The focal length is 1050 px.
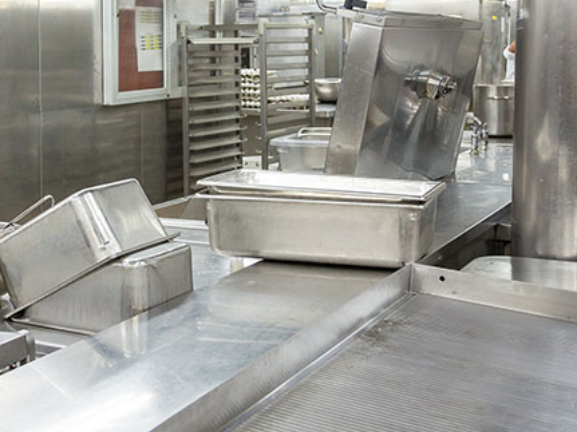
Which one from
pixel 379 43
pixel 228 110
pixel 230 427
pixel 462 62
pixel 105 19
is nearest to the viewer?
pixel 230 427

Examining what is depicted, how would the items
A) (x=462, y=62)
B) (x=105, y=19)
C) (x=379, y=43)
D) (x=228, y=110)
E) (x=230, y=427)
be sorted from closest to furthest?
(x=230, y=427)
(x=379, y=43)
(x=462, y=62)
(x=105, y=19)
(x=228, y=110)

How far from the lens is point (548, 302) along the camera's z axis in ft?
6.58

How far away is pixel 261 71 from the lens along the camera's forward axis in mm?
6350

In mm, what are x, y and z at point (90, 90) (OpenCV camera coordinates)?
(-1033, -658, 5410)

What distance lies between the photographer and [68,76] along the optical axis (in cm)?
521

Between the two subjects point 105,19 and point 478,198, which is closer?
point 478,198

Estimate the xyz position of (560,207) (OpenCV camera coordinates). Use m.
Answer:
(0.71, -0.02, 2.87)

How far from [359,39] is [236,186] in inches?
29.3

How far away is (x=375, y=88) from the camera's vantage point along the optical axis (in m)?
2.90

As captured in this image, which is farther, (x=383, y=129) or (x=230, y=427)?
(x=383, y=129)

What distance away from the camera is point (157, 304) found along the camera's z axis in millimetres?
1925

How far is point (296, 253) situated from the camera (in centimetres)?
224

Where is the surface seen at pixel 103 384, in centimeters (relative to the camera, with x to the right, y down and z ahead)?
(-26, 24, 147)

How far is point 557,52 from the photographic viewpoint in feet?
9.28

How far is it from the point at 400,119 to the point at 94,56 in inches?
106

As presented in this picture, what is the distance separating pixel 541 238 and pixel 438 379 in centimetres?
141

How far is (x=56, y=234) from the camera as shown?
1851 millimetres

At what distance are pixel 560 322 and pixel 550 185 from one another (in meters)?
0.98

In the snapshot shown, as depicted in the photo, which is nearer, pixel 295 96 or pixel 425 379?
pixel 425 379

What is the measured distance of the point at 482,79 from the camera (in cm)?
949

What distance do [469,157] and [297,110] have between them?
197 cm

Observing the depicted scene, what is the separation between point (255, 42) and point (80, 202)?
5000 mm
